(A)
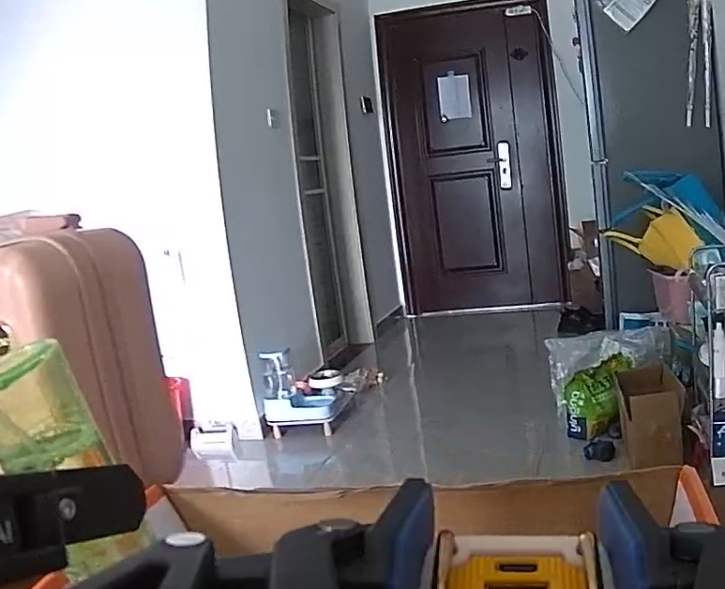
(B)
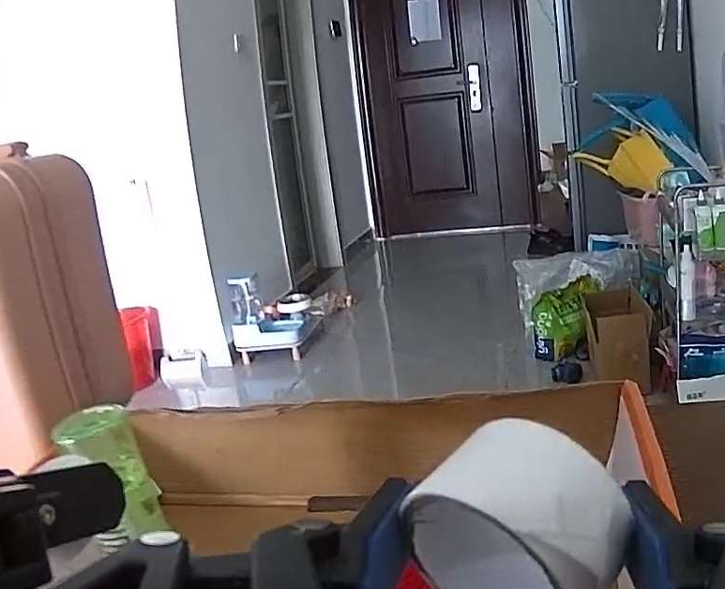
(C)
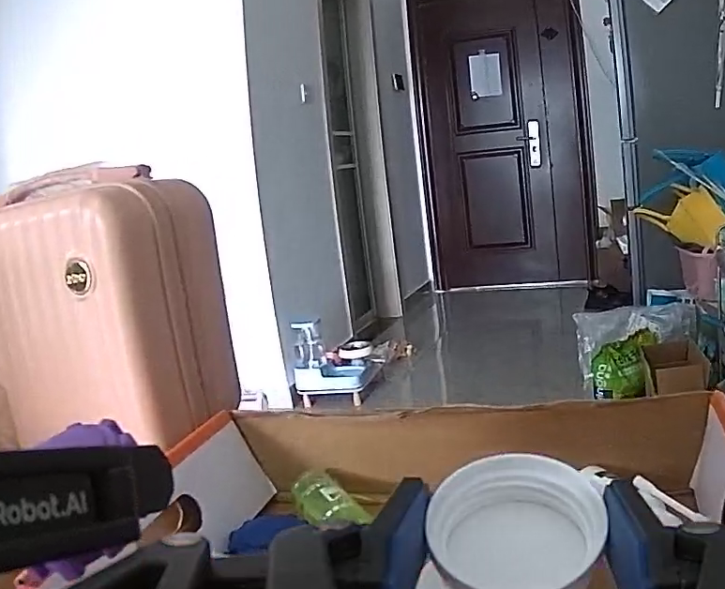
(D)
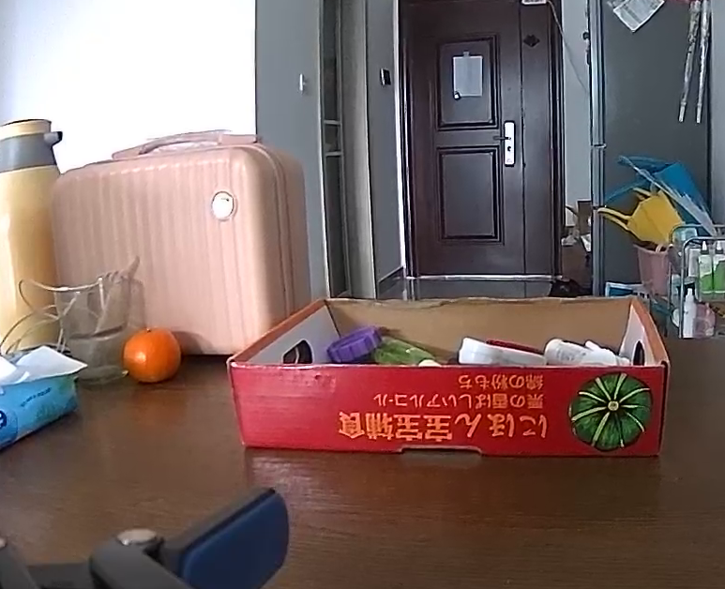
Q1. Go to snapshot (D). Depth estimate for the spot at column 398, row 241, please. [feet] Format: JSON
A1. {"estimate_ft": 16.7}

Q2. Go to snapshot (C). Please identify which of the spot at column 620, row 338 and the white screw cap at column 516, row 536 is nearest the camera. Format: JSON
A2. {"estimate": "white screw cap at column 516, row 536"}

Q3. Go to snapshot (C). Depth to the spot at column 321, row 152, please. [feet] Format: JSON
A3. {"estimate_ft": 11.3}

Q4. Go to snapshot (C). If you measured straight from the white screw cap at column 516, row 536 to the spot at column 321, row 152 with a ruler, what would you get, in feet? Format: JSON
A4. {"estimate_ft": 11.1}

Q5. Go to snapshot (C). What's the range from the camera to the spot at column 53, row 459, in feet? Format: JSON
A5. {"estimate_ft": 0.4}

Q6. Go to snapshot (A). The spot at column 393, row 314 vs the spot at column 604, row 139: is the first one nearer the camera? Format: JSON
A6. {"estimate": false}

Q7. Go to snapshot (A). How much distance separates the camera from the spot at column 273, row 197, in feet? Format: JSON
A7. {"estimate_ft": 10.5}

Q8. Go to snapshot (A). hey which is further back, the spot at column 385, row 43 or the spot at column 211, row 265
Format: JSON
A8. {"estimate": "spot at column 385, row 43"}

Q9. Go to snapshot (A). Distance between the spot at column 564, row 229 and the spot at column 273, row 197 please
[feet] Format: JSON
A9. {"estimate_ft": 7.0}

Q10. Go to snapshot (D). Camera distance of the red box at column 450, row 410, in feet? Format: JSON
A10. {"estimate_ft": 1.6}

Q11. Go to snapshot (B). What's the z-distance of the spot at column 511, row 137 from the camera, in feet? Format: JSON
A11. {"estimate_ft": 14.5}

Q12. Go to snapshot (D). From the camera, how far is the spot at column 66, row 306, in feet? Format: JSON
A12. {"estimate_ft": 2.5}

